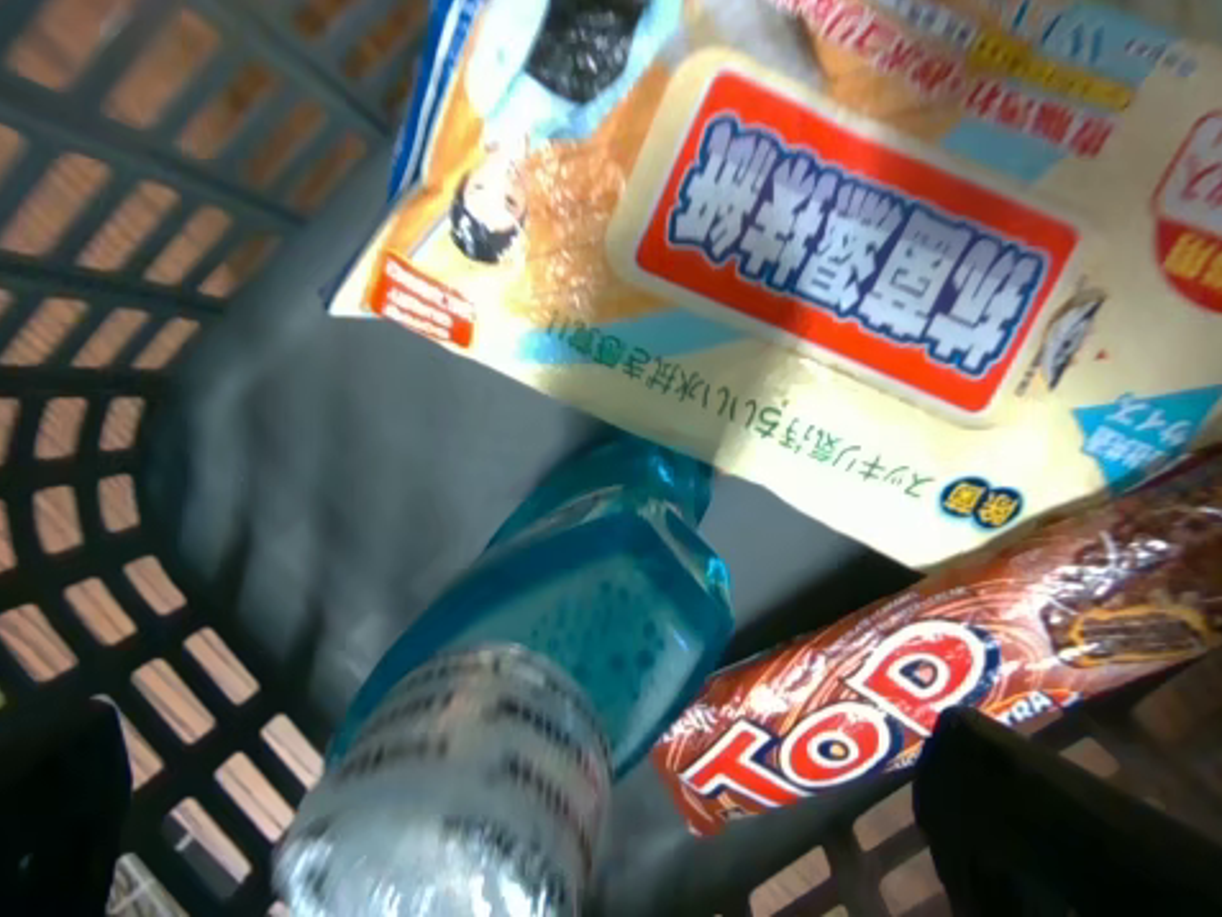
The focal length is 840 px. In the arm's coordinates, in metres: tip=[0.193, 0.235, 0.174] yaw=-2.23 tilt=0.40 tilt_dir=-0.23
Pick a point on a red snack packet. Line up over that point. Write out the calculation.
Red snack packet: at (1143, 580)
Spot straight below the gripper: (507, 751)
Offset right in the picture: about 0.120 m
Offset up in the picture: about 0.000 m
Picture right, in the arm's axes = (cos(yaw), sin(yaw)) = (cos(-2.23), sin(-2.23)) = (-0.612, -0.790)
Picture up, in the arm's axes = (-sin(yaw), cos(yaw)) = (0.790, -0.612)
Move = offset right * picture right + offset up * picture up = 0.120 * (-0.612, -0.790) + 0.000 * (0.790, -0.612) = (-0.073, -0.095) m
Goal = tip + move = (0.193, 0.235) + (-0.073, -0.095) = (0.120, 0.140) m
Distance to move = sqrt((-0.073)^2 + (-0.095)^2) = 0.120 m
Lined up before moving (within 0.02 m)? 0.120 >= 0.02, so no
